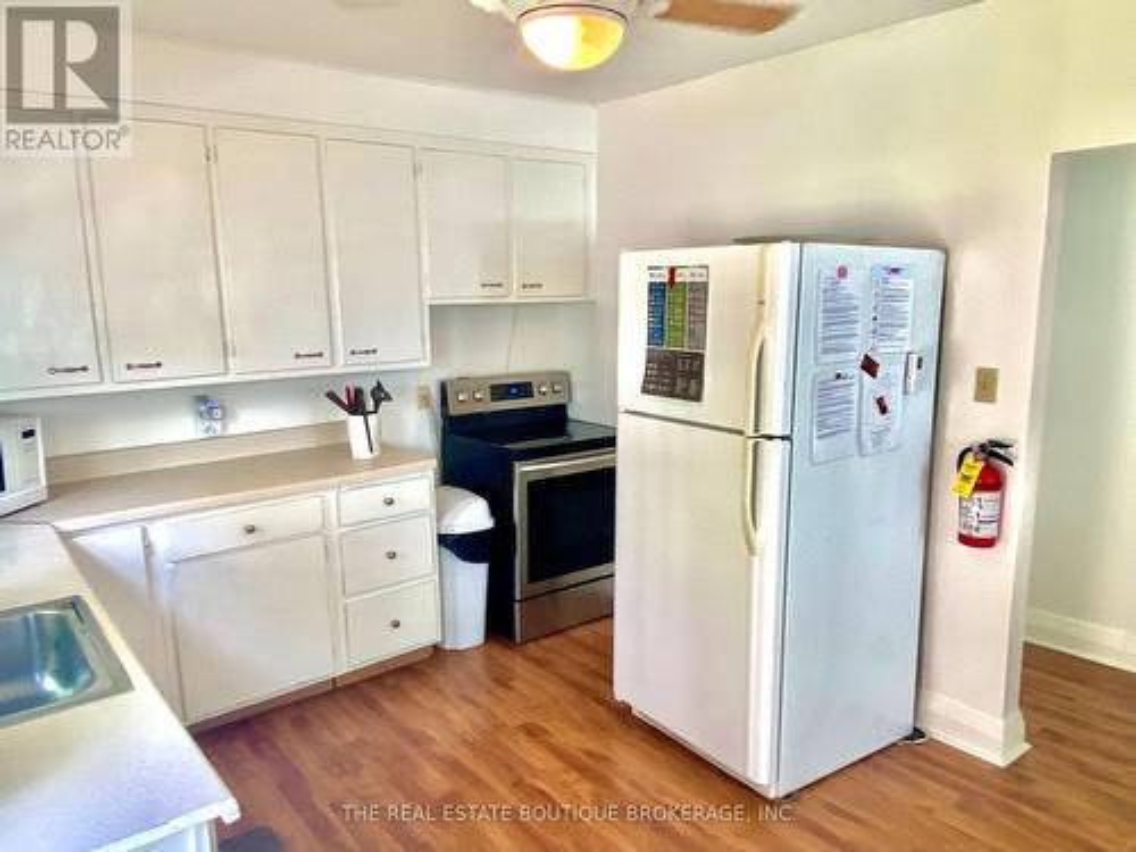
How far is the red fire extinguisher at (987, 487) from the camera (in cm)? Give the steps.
Endpoints: (990, 438), (970, 548)
Actual size ≈ 34.7 cm
Apparent size = sqrt((990 - 970)^2 + (548 - 438)^2) = 112 px
Focal length ≈ 800 px
Depth = focal length * actual size / apparent size = 800 * 34.7 / 112 = 247.9 cm
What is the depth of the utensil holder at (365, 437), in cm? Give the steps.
Endpoints: (362, 415), (362, 460)
Actual size ≈ 18.2 cm
Apparent size = 460 - 415 = 45 px
Depth = focal length * actual size / apparent size = 800 * 18.2 / 45 = 323.6 cm
